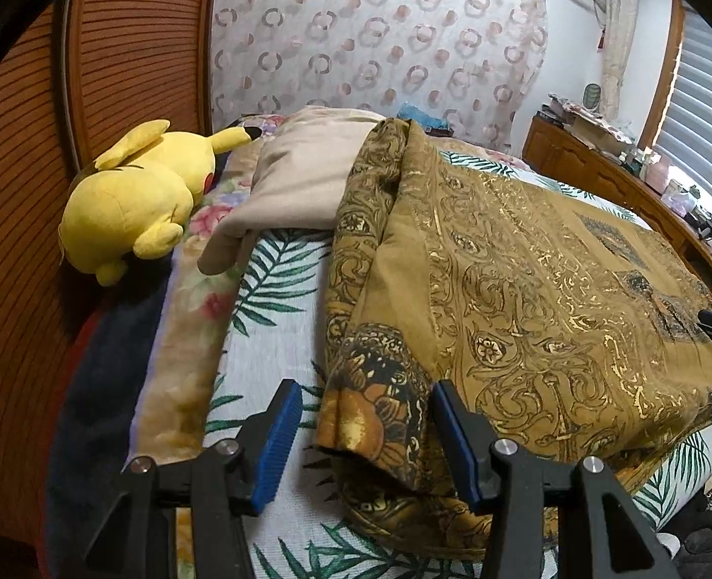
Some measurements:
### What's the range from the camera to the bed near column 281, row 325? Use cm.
14.5 centimeters

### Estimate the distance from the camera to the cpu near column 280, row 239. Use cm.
not visible

